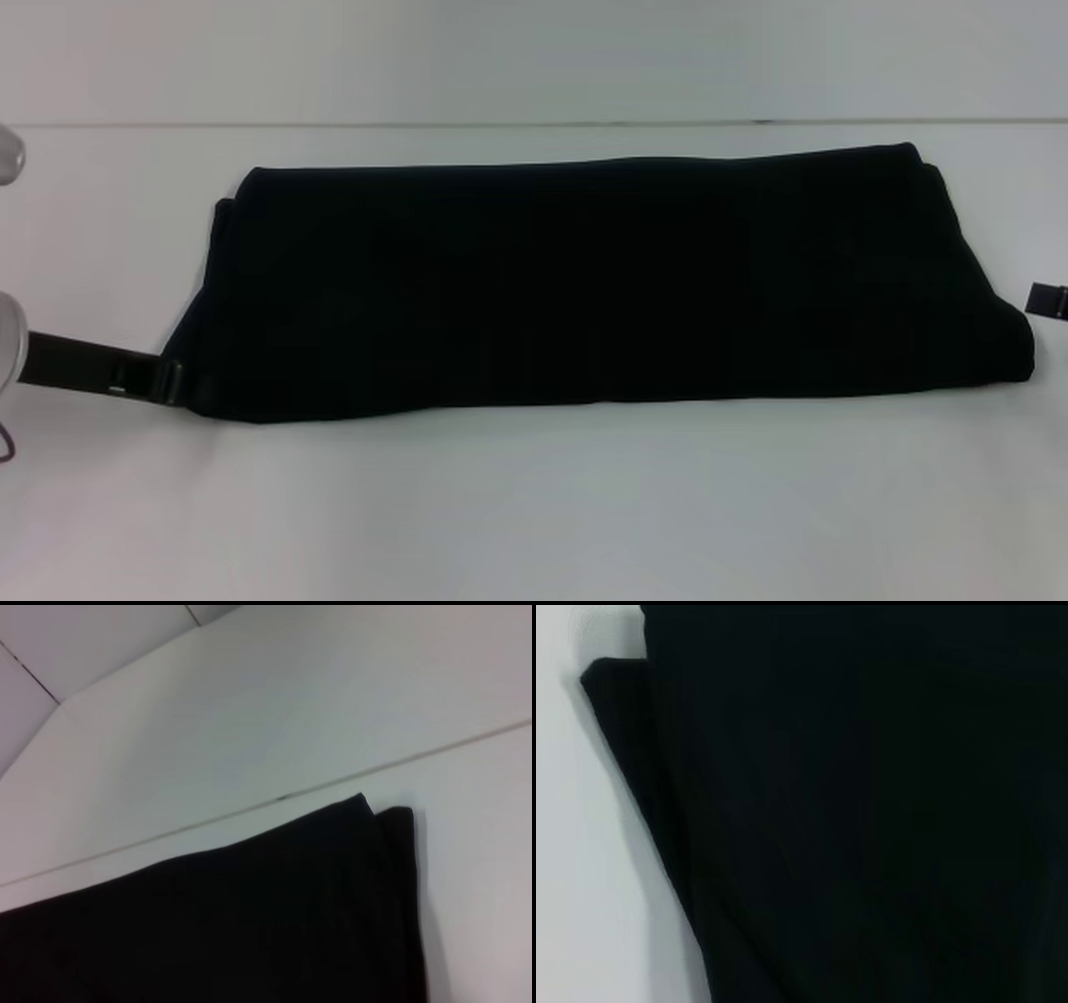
How far from the camera would you say the point at <584, 865> is?
0.219 m
What's the range from the camera to the point at <629, 700>?
0.252 m
the depth at the point at <629, 776>?
0.238 m
From where the camera stands, is the point at <820, 992> or the point at <690, 609> closer?
The point at <820, 992>
